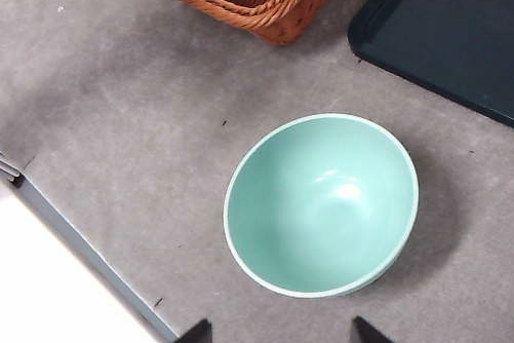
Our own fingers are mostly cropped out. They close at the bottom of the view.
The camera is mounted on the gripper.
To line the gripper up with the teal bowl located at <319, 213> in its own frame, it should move 1.1 in right and 1.7 in down.
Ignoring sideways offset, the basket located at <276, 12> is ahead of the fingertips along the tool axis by 10.5 in.
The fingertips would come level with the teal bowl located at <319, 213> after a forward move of 8.2 in.
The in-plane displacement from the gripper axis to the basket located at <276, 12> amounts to 0.1 in left and 3.6 in up.
